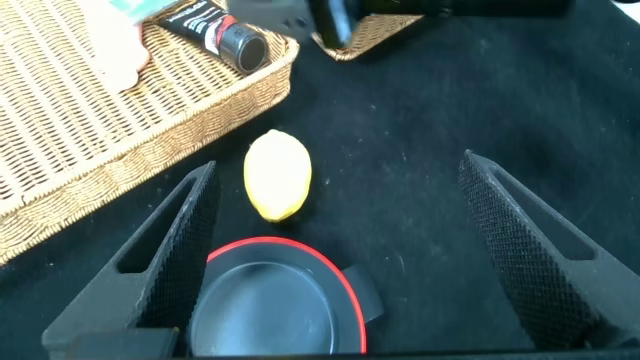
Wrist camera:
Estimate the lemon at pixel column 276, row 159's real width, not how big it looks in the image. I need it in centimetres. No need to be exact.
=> It measures about 6 centimetres.
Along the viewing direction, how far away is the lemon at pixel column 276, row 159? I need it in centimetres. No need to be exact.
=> 29 centimetres, roughly.
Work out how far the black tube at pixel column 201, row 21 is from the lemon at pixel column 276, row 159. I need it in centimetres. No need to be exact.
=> Best guess: 19 centimetres.
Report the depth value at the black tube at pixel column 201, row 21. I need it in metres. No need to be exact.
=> The camera is 0.36 metres from the black tube at pixel column 201, row 21.
